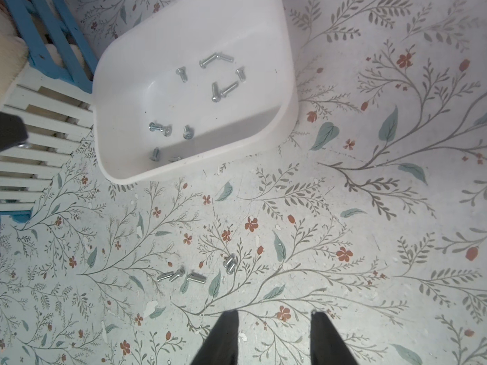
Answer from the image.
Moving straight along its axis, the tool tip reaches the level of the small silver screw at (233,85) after 242 millimetres.
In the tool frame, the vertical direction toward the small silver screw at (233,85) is up.
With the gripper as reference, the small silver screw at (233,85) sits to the left.
